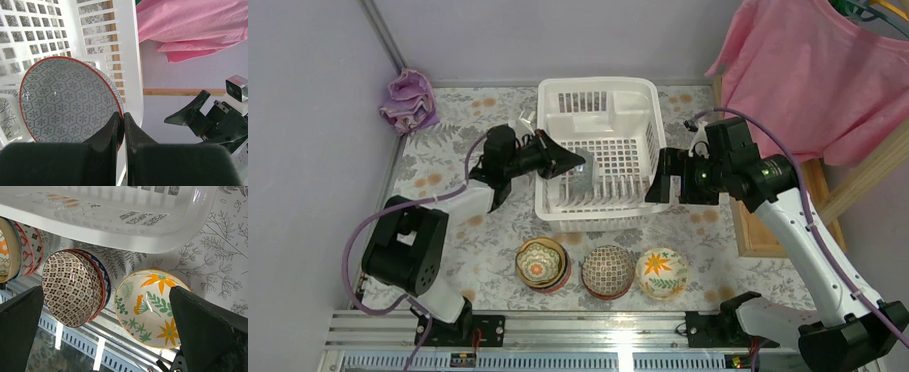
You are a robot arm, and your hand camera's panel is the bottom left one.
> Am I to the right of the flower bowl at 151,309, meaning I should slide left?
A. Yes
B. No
B.
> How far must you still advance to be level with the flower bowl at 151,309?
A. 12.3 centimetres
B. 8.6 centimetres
B.
